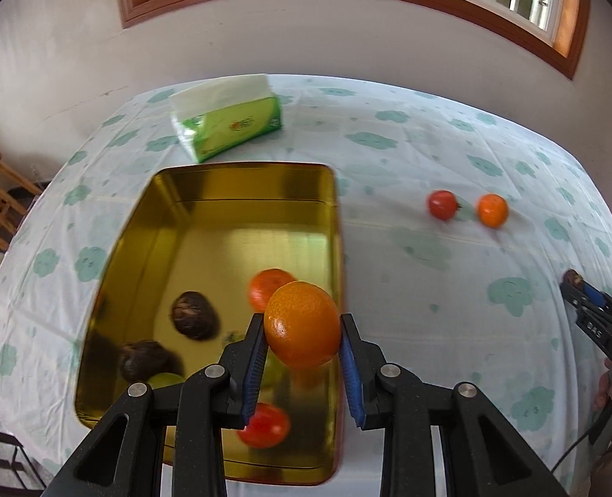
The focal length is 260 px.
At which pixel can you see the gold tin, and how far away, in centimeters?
(236, 202), 26.0 centimeters

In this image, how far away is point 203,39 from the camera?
22.58 inches

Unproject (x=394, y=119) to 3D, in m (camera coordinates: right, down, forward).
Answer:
(0.145, -0.213, 0.379)

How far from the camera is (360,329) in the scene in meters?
0.191

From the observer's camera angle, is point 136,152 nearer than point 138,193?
No

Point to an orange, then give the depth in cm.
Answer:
[302, 325], 10.2 cm

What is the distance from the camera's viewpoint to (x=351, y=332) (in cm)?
9.8

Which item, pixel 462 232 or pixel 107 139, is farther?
pixel 107 139

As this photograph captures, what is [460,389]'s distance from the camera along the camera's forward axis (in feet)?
0.202

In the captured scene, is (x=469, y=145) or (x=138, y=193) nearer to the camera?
(x=138, y=193)

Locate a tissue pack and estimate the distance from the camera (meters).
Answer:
(228, 121), 0.287 meters

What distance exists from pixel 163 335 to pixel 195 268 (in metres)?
0.067

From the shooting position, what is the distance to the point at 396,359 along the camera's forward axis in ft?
0.579

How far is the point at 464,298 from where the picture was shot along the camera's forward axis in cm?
20.4

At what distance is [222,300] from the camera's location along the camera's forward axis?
202 millimetres

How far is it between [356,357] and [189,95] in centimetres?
32.5

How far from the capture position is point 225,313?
0.642 ft

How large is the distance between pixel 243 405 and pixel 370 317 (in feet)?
0.485

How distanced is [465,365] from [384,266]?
0.113m

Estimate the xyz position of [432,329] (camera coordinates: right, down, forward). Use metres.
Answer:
(0.103, 0.066, 0.189)
